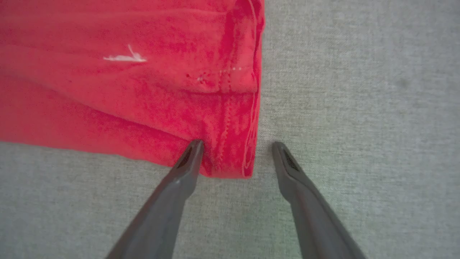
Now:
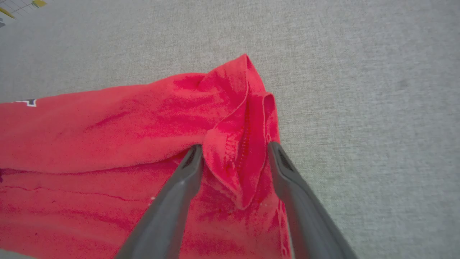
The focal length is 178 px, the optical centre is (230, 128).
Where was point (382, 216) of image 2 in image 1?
out of view
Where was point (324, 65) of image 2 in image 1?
[371, 89]
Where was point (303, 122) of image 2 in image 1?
[330, 164]
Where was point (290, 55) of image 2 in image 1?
[330, 65]
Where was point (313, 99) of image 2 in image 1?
[348, 135]
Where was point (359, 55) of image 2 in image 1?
[415, 84]
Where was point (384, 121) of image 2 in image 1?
[420, 175]
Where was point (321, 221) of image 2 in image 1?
on the gripper
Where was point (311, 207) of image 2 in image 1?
on the gripper
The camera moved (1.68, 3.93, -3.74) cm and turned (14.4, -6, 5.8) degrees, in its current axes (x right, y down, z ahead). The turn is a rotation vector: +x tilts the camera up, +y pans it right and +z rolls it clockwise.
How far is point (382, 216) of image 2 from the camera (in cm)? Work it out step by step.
Match in image 1: out of view, so can't triangulate
Estimated depth ≈ 9.8 cm
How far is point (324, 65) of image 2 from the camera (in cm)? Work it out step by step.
Match in image 1: (371, 89)
Lens distortion: small
With the camera's turn undone = (371, 89) rotated by (-14.4, 6, -5.8) degrees = (396, 117)
Shift in x = 396 - 324 = 72 px
Pixels from centre = 396 - 230 = 166 px
Depth = (focal length * move right - pixels from centre * move ahead) / shift = (178 * 1.68 - 166 * (-3.74)) / 72 = (299.04 - (-620.84)) / 72 = 919.88 / 72 = 12.8 cm
